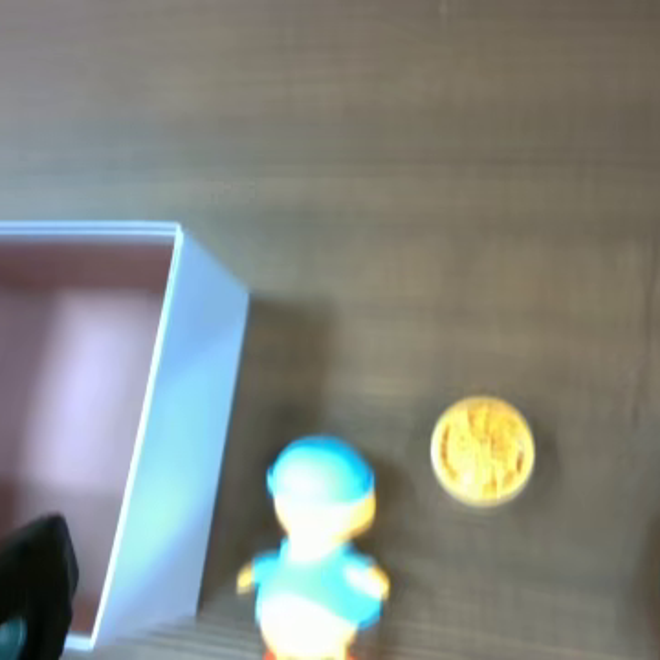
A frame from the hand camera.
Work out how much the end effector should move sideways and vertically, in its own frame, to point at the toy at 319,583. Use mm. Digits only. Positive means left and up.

(26, -155)

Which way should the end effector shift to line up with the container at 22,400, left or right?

left

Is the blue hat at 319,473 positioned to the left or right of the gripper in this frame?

left

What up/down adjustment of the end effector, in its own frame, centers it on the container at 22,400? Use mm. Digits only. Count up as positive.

-131

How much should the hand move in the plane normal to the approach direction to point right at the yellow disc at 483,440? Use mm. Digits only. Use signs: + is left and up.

(-54, -106)

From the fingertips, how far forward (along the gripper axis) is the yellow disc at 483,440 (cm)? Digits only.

18.0

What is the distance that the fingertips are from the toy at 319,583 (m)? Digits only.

0.206

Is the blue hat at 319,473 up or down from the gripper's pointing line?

down

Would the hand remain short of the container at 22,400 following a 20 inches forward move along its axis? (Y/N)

N

